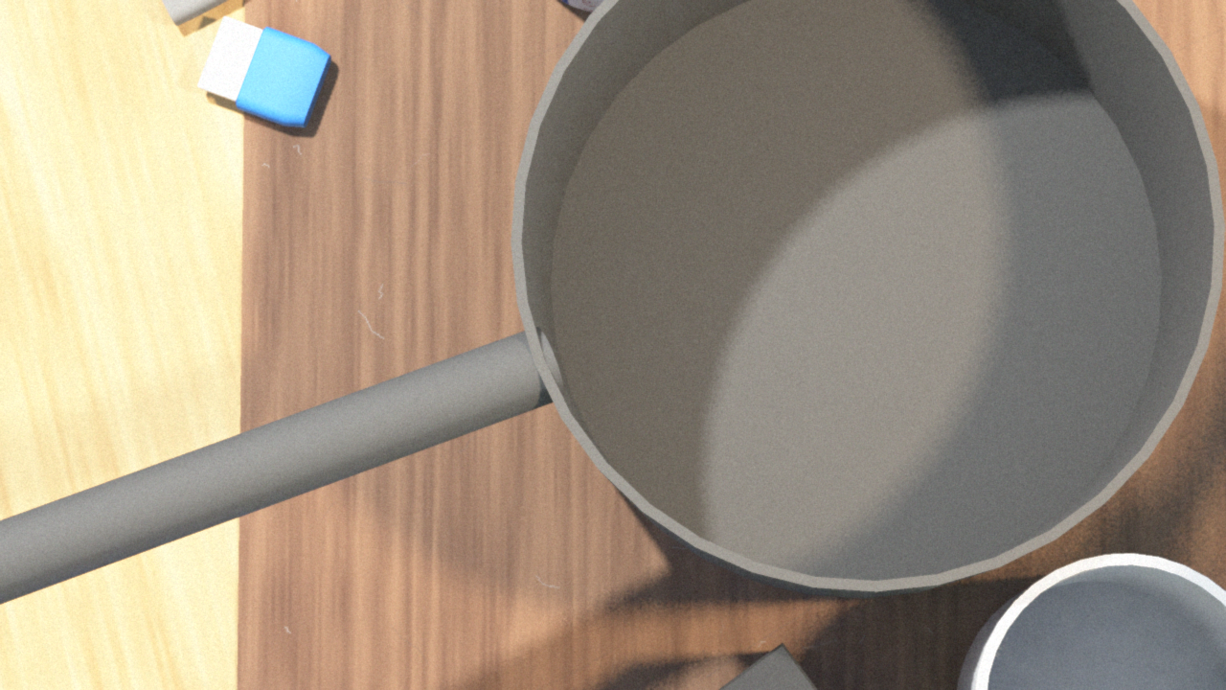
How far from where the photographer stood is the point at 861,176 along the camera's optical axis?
1232 millimetres

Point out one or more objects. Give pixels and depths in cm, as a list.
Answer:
- plug (265, 72): 123.4 cm

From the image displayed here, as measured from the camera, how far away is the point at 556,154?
3.880ft

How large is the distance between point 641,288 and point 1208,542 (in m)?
0.19

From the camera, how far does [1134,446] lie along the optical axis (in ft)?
3.74

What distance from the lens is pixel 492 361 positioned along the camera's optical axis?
3.664 feet

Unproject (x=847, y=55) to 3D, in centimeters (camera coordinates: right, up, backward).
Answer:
(7.3, 9.0, -123.6)

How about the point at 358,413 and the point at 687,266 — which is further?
the point at 687,266

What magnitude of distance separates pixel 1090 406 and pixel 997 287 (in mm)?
46

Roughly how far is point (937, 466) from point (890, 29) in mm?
136

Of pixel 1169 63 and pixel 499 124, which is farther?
pixel 499 124

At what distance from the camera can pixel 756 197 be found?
4.042 ft

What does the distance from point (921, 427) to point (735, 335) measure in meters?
0.06

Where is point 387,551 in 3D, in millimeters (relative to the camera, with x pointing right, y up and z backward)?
(-69, -64, -1228)

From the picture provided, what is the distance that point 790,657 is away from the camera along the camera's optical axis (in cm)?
114.5

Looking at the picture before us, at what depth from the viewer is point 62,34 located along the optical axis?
1250 millimetres

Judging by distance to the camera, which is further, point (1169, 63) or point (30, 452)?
point (30, 452)

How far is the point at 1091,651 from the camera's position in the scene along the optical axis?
1.21 metres
